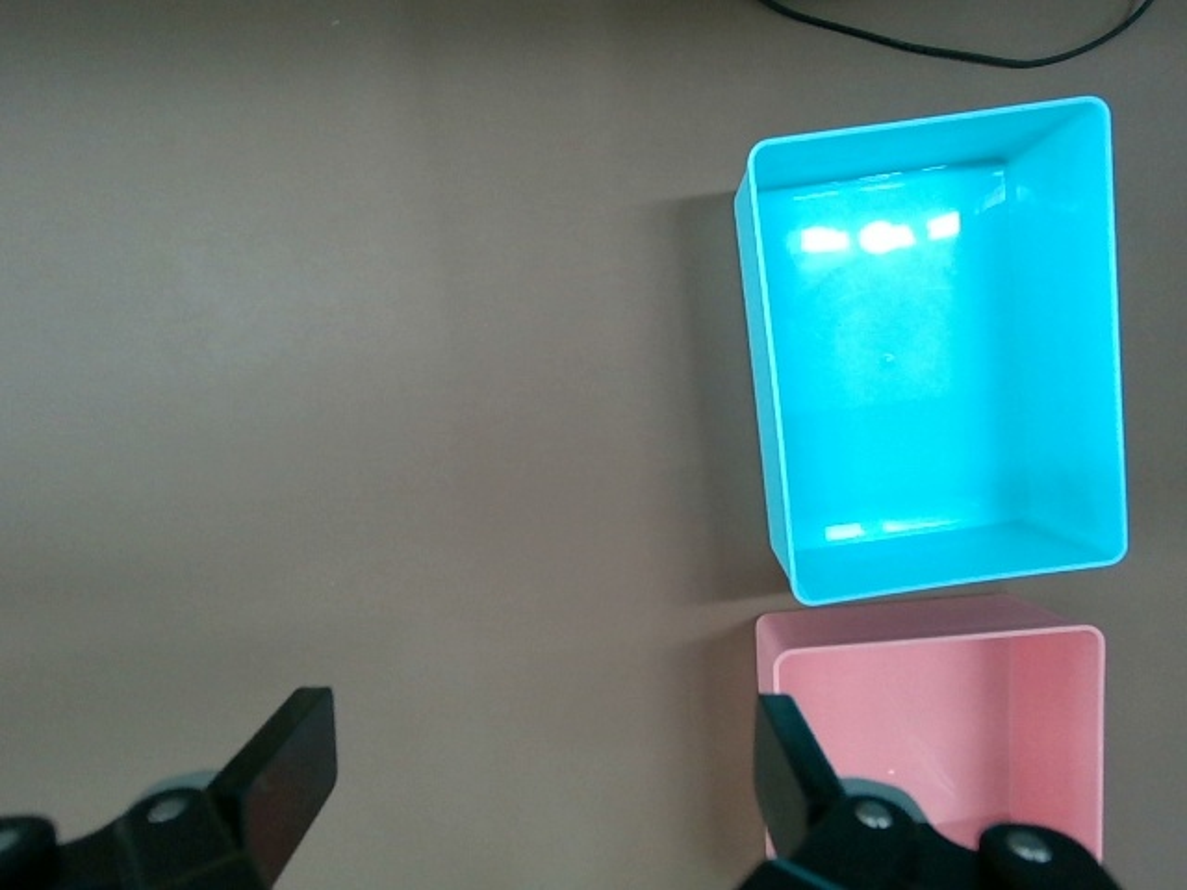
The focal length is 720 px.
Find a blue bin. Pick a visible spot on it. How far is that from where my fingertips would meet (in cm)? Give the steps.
Where the fingertips would meet: pixel (551, 709), depth ≈ 16.4 cm
Blue bin: pixel (770, 369), depth ≈ 50.7 cm
Forward = object depth - fingertip depth = 50.7 - 16.4 = 34.3 cm
Right of the fingertips ≈ 13.2 cm
Down from the fingertips ≈ -11.5 cm
Total distance = √(forward² + right² + down²) = √(34.3² + 13.2² + (-11.5)²) = 38.5 cm
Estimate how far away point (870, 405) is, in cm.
59.4
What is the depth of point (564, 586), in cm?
60.7
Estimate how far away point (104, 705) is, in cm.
61.6
